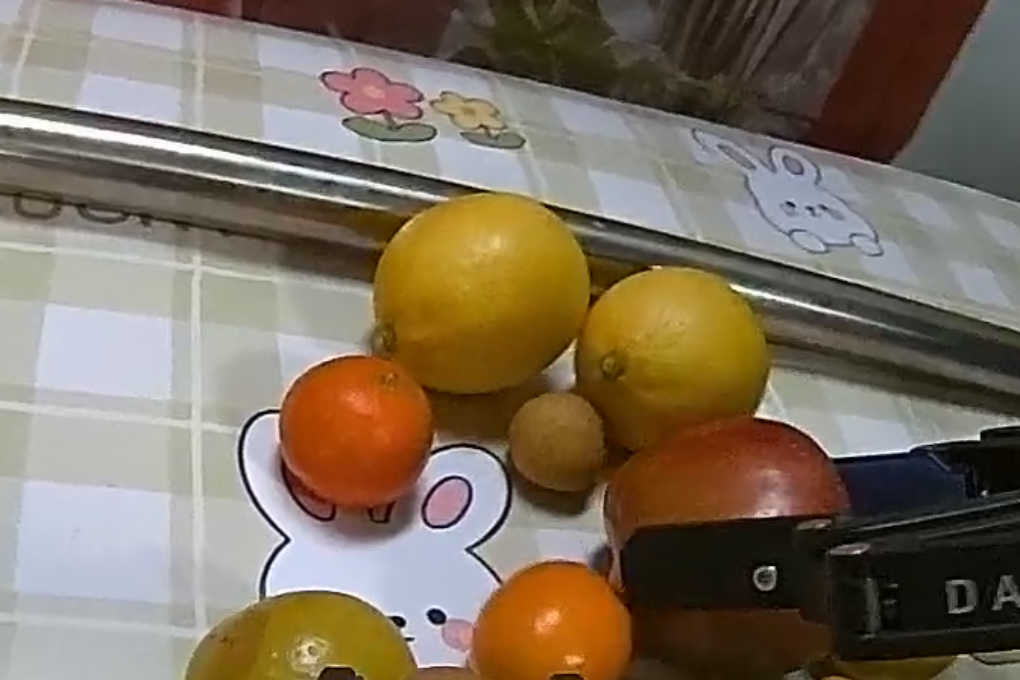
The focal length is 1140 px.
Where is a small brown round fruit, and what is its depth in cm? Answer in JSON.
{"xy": [554, 439], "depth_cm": 30.1}
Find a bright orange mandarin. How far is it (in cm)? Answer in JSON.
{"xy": [554, 618], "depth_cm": 24.4}
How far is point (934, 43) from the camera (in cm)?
74.6
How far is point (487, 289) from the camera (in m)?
0.296
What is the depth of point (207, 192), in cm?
32.4
